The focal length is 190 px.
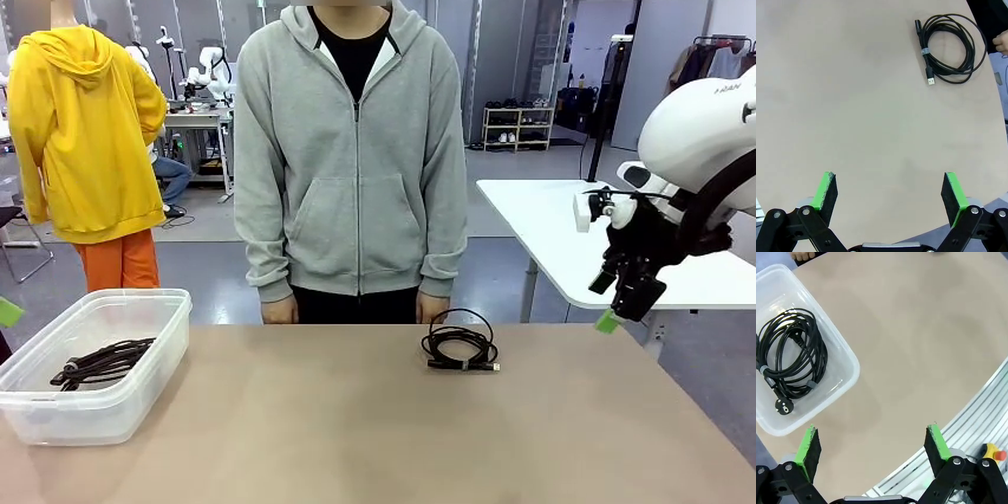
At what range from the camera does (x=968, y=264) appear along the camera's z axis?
57.6 cm

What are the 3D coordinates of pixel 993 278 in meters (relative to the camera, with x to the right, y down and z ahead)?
(0.446, -0.397, 0.594)

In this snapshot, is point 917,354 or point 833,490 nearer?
point 833,490

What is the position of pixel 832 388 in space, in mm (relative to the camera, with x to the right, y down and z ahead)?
(-109, 23, 413)

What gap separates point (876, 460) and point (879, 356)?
24.6cm

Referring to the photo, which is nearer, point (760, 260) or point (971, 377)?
point (971, 377)

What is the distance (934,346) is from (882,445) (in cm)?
28.1

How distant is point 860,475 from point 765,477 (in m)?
0.36

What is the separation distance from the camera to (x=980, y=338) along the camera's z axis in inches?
20.56

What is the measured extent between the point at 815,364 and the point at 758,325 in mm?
199

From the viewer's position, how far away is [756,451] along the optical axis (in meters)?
1.08

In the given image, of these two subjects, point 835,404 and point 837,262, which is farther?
point 837,262

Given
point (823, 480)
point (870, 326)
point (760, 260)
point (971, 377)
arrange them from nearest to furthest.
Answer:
point (823, 480) → point (870, 326) → point (971, 377) → point (760, 260)

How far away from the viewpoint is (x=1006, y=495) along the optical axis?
0.209ft

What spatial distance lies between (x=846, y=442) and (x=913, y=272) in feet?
1.68

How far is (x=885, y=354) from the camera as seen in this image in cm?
45.7

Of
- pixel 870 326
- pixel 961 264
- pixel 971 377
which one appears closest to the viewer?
pixel 870 326

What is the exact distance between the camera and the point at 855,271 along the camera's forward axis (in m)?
0.48

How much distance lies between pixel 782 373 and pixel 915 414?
0.31 metres

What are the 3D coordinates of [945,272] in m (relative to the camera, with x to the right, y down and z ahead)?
(0.215, -0.348, 0.542)

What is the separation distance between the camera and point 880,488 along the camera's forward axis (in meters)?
0.54

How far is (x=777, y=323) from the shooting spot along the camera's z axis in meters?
0.36

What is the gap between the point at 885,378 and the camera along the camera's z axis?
1.466 feet
